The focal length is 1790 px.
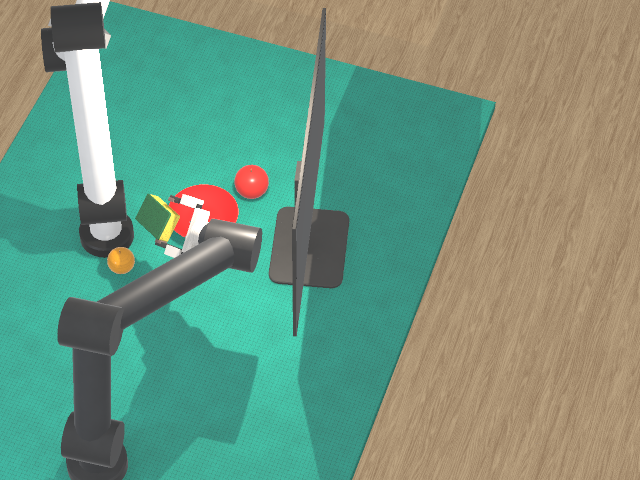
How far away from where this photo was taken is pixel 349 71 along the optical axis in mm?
4480

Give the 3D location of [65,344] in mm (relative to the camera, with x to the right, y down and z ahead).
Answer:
(-497, 204, 3503)

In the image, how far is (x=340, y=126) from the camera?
437.2 centimetres

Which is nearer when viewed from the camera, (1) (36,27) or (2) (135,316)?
(2) (135,316)

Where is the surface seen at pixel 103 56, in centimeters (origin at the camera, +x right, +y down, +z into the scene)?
(-54.4, -46.1, 450.5)

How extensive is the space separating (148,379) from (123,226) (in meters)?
0.40

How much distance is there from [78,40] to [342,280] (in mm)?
859

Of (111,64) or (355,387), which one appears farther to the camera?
(111,64)

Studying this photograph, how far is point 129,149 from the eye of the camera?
14.184ft

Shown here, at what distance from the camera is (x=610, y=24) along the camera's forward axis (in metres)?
5.56

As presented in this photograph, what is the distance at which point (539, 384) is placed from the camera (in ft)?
15.64

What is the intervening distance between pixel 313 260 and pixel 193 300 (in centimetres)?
29.1

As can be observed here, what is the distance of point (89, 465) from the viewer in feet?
12.21

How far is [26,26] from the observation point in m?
5.54

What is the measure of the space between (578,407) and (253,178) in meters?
1.16

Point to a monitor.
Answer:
(310, 224)

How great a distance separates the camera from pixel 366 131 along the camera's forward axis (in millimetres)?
4362
